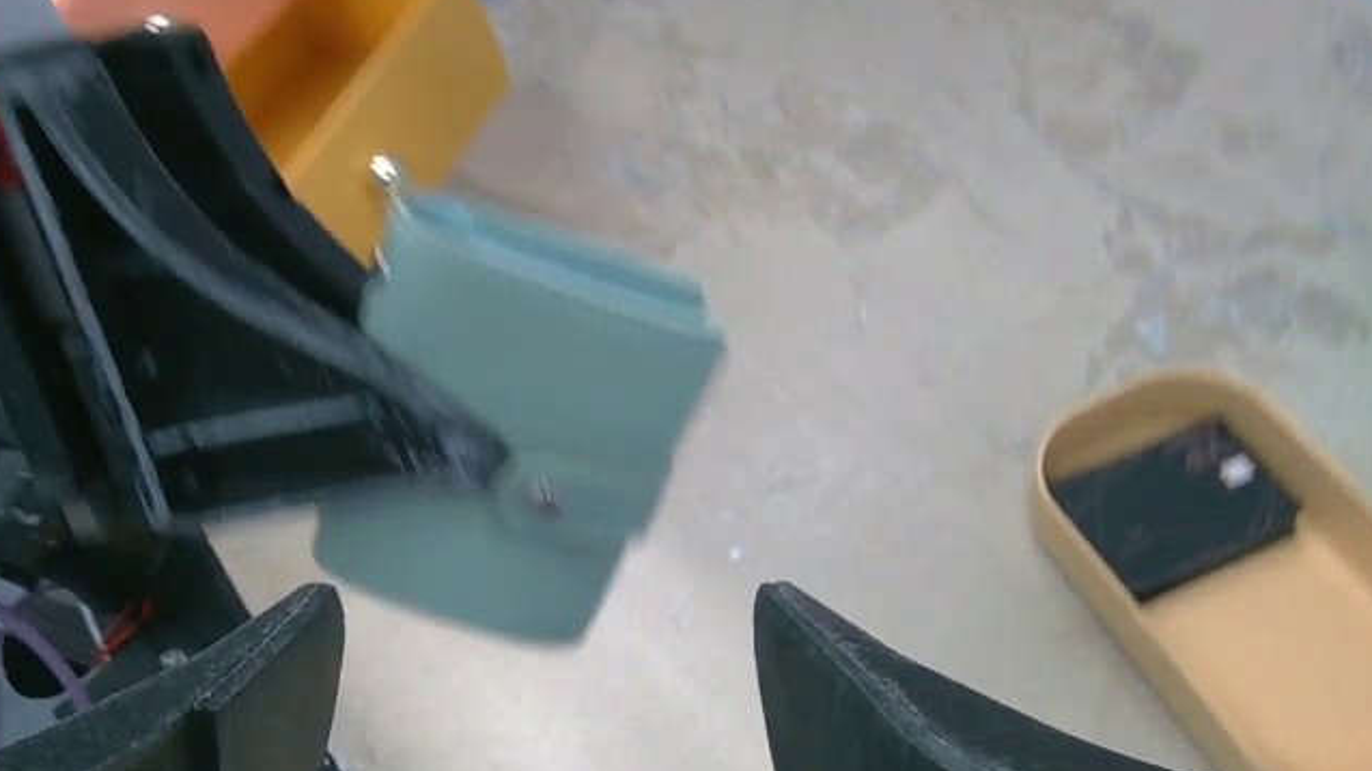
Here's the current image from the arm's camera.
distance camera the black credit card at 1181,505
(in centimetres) roughly 40.2 centimetres
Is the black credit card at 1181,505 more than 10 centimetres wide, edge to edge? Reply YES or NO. NO
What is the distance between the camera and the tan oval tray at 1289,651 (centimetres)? roughly 38.3 centimetres
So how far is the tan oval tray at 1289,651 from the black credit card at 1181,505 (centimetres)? roughly 7.1 centimetres
